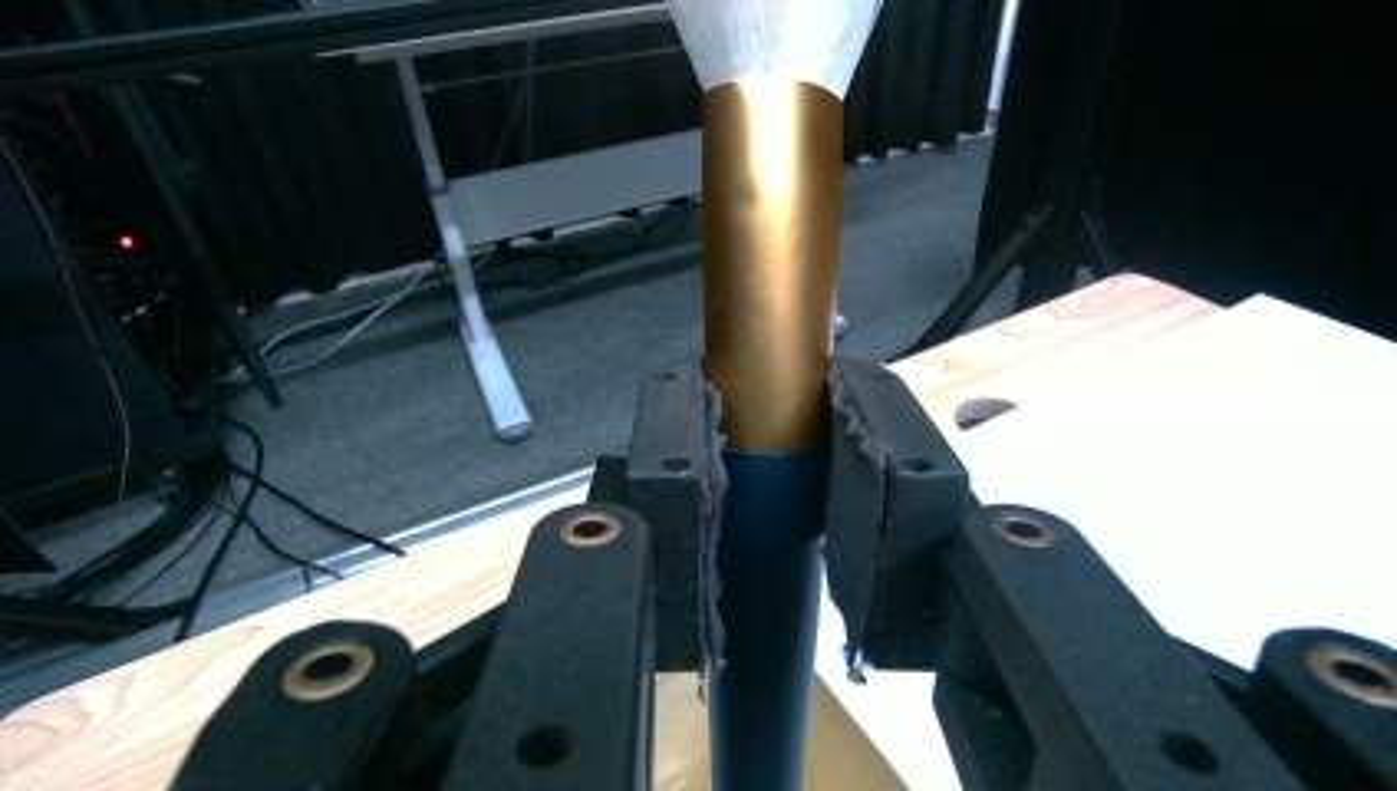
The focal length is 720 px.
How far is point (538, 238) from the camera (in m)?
2.150
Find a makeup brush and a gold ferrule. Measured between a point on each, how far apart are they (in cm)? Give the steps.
Makeup brush: pixel (772, 47), depth ≈ 8.7 cm
Gold ferrule: pixel (772, 120), depth ≈ 8.7 cm
Offset in the image plane ≈ 0.9 cm
Depth offset = 8.7 - 8.7 = 0.0 cm
Total distance = sqrt(offset in the image plane^2 + depth offset^2) = sqrt(0.9^2 + 0.0^2) = 0.9 cm
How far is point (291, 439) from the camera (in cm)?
148.7
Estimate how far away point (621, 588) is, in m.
0.062
